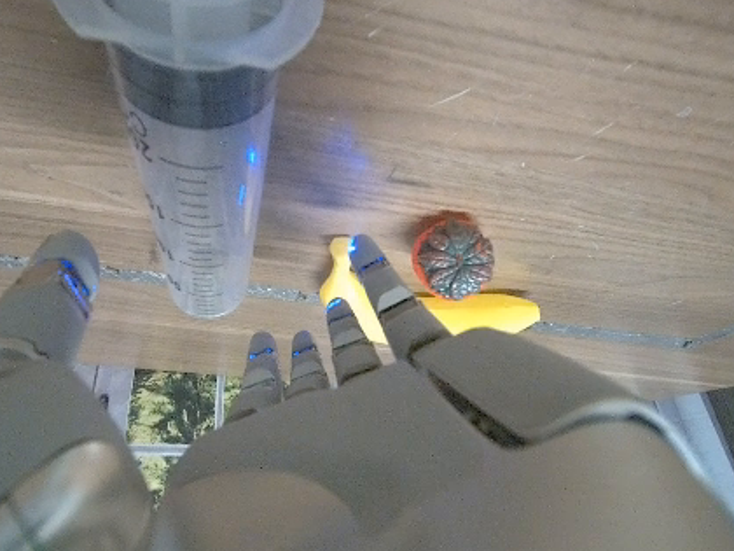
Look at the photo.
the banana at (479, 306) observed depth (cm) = 30.7
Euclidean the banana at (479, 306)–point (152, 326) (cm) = 28.7
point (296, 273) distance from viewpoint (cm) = 27.3
